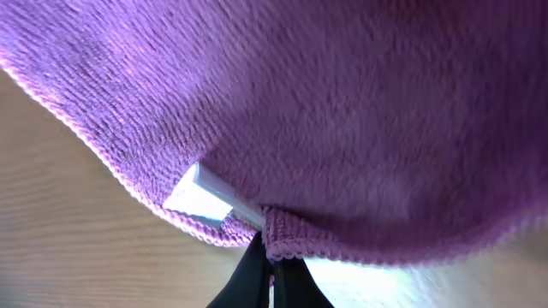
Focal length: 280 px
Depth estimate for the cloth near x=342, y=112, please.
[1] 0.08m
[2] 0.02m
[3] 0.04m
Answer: 1
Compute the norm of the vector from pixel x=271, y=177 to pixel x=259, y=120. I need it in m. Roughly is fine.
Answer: 0.02m
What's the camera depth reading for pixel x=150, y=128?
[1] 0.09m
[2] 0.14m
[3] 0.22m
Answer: 1
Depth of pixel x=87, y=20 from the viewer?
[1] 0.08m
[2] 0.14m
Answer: 1
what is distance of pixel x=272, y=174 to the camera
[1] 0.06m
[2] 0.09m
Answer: 2
